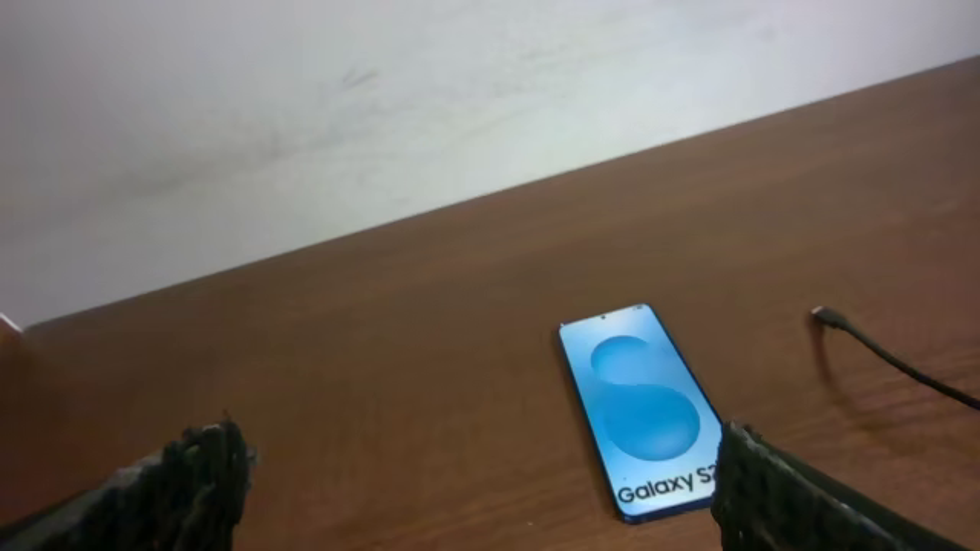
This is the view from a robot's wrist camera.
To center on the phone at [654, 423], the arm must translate right.
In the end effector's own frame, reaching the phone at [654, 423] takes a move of 10.1 cm to the right, 14.2 cm down and 16.3 cm forward.
